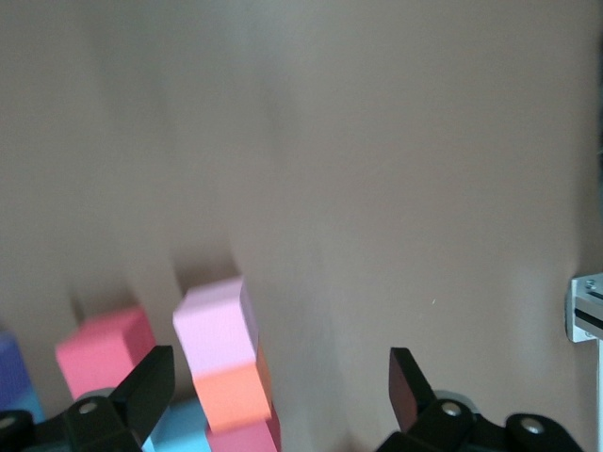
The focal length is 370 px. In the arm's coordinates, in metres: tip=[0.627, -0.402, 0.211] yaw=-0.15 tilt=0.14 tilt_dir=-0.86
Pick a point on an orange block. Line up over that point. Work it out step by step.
Orange block: at (236, 395)
Spot straight below the gripper: (272, 253)
Error right in the picture ≈ -0.039 m
Error up in the picture ≈ -0.116 m
Picture right, in the arm's axes = (cos(yaw), sin(yaw)) = (cos(-0.15), sin(-0.15)) = (0.989, -0.149)
Picture up, in the arm's axes = (-sin(yaw), cos(yaw)) = (0.149, 0.989)
Move = error right * picture right + error up * picture up = -0.039 * (0.989, -0.149) + (-0.116) * (0.149, 0.989) = (-0.056, -0.109) m
Goal = tip + move = (0.627, -0.402) + (-0.056, -0.109) = (0.571, -0.511) m
Distance to move = sqrt((-0.056)^2 + (-0.109)^2) = 0.123 m
Already lined up (within 0.02 m)? 0.123 >= 0.02, so no
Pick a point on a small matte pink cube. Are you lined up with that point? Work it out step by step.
Small matte pink cube: at (214, 319)
Spot straight below the gripper: (272, 253)
Error right in the picture ≈ -0.053 m
Error up in the picture ≈ -0.041 m
Picture right, in the arm's axes = (cos(yaw), sin(yaw)) = (cos(-0.15), sin(-0.15)) = (0.989, -0.149)
Picture up, in the arm's axes = (-sin(yaw), cos(yaw)) = (0.149, 0.989)
Move = error right * picture right + error up * picture up = -0.053 * (0.989, -0.149) + (-0.041) * (0.149, 0.989) = (-0.059, -0.033) m
Goal = tip + move = (0.627, -0.402) + (-0.059, -0.033) = (0.568, -0.435) m
Distance to move = sqrt((-0.059)^2 + (-0.033)^2) = 0.068 m
Lined up (within 0.02 m)? 0.068 >= 0.02, so no
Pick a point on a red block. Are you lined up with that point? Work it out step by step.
Red block: at (258, 437)
Spot straight below the gripper: (272, 253)
Error right in the picture ≈ -0.020 m
Error up in the picture ≈ -0.157 m
Picture right, in the arm's axes = (cos(yaw), sin(yaw)) = (cos(-0.15), sin(-0.15)) = (0.989, -0.149)
Picture up, in the arm's axes = (-sin(yaw), cos(yaw)) = (0.149, 0.989)
Move = error right * picture right + error up * picture up = -0.020 * (0.989, -0.149) + (-0.157) * (0.149, 0.989) = (-0.043, -0.152) m
Goal = tip + move = (0.627, -0.402) + (-0.043, -0.152) = (0.584, -0.554) m
Distance to move = sqrt((-0.043)^2 + (-0.152)^2) = 0.158 m
Lined up (within 0.02 m)? 0.158 >= 0.02, so no
